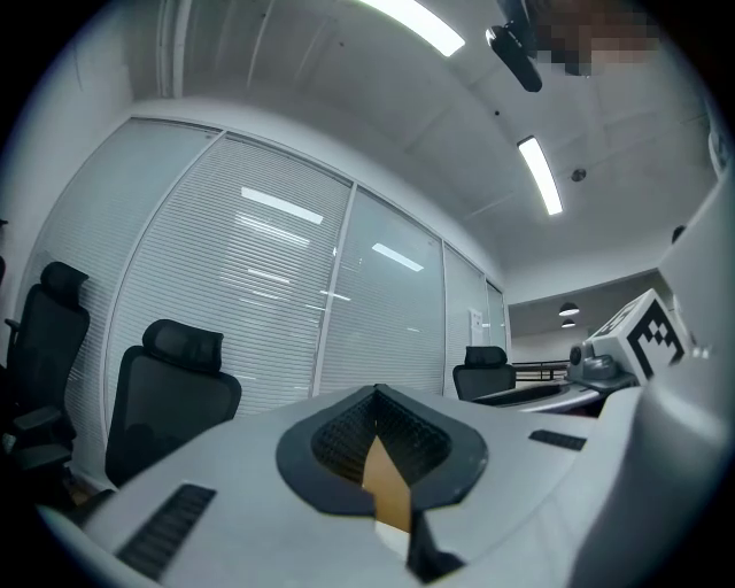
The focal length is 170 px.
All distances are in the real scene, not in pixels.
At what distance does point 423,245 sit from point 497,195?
6.521ft

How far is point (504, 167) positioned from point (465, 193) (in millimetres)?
712

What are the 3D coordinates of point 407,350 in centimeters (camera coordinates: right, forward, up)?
(25.7, 117.1, -38.6)

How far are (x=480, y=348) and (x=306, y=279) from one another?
1311 mm

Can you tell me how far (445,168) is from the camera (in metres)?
1.99

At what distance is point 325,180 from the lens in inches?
43.93

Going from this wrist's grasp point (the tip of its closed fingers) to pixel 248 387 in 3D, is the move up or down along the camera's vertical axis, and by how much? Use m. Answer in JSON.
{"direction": "down", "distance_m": 0.364}

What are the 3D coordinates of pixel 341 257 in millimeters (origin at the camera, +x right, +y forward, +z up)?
(-178, 1049, 237)

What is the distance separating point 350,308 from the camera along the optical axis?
3.316ft

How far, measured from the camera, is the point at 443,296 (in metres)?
1.55

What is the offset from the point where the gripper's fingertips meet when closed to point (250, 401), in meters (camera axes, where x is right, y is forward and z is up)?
(-0.554, 0.518, -0.430)

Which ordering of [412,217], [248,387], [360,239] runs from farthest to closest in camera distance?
[412,217] > [360,239] > [248,387]

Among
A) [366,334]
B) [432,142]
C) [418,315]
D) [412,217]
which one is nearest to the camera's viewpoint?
[366,334]

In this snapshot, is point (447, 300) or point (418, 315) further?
point (447, 300)

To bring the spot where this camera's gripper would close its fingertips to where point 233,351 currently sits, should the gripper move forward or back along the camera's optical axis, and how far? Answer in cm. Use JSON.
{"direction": "forward", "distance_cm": 53.0}

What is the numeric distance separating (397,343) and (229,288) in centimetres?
102.9

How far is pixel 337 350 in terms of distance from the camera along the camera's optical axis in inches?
35.81

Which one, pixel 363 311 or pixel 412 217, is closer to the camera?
pixel 363 311

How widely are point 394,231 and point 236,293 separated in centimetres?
118.8

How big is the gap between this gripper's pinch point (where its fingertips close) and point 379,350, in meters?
0.99

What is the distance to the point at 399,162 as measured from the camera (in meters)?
1.71

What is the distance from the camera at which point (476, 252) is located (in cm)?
228.3

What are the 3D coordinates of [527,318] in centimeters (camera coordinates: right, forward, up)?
(520.3, 455.8, -75.3)

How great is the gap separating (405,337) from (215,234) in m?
1.30

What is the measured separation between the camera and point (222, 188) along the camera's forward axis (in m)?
0.71

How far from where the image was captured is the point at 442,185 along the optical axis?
7.226ft

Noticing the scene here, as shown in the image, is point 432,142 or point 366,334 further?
point 432,142
